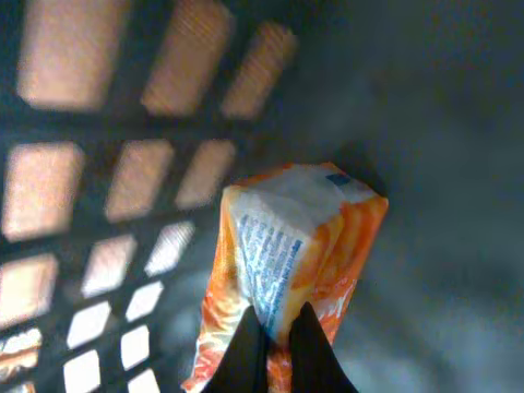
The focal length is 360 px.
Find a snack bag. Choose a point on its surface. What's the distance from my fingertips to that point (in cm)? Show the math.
Where the fingertips would meet: at (280, 323), depth ≈ 9.5 cm
Snack bag: at (300, 213), depth ≈ 7.7 cm
Ahead = object depth - fingertip depth = 7.7 - 9.5 = -1.8 cm
Right of the fingertips ≈ 0.5 cm
Down from the fingertips ≈ -3.0 cm
Total distance = sqrt(ahead^2 + right^2 + down^2) = sqrt((-1.8)^2 + 0.5^2 + (-3.0)^2) = 3.5 cm
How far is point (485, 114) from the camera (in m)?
0.083
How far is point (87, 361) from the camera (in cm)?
14.2
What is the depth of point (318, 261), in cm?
7.5
